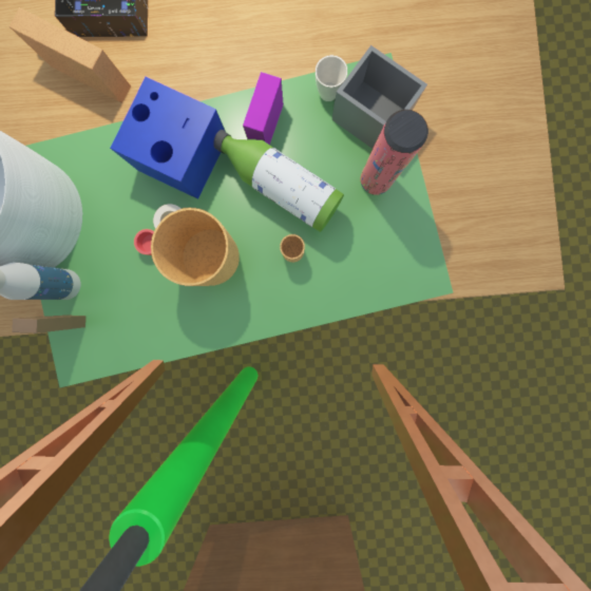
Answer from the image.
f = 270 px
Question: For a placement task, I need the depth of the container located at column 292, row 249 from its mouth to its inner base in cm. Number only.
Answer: 3.4

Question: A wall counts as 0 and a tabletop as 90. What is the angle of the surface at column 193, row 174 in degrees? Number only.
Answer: 0

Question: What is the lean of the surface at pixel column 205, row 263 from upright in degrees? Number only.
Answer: 90

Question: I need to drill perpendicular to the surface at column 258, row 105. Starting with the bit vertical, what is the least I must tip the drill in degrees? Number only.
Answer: 0

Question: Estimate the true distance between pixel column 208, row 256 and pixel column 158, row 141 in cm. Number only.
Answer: 17.9

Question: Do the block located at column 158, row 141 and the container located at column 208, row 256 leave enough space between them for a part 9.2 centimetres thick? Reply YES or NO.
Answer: NO.

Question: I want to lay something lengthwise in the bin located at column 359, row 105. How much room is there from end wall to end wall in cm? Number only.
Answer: 9.0

